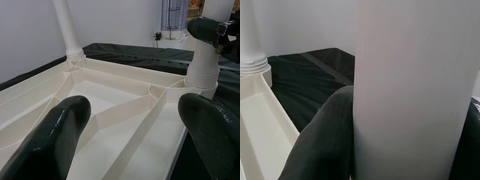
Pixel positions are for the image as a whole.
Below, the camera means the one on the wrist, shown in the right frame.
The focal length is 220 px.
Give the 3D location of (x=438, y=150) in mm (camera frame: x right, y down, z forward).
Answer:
(22, 17, 60)

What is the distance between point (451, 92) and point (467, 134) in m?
0.01

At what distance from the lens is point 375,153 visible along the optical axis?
0.06 meters

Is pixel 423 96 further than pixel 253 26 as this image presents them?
No

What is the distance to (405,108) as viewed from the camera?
0.181 feet

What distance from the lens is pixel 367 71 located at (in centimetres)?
5.7

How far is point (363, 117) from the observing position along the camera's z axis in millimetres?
61

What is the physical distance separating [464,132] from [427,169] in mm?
15

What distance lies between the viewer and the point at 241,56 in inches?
17.23

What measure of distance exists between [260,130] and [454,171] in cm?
29.5

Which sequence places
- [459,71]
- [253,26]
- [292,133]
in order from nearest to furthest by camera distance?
[459,71], [292,133], [253,26]

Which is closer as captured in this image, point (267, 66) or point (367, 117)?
point (367, 117)

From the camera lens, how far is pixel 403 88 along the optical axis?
5.4cm

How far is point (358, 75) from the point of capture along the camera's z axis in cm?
6.0

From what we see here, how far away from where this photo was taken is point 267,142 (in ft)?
0.95

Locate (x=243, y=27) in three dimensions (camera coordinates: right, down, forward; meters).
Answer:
(-0.213, -0.116, 0.418)

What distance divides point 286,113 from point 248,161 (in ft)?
0.32
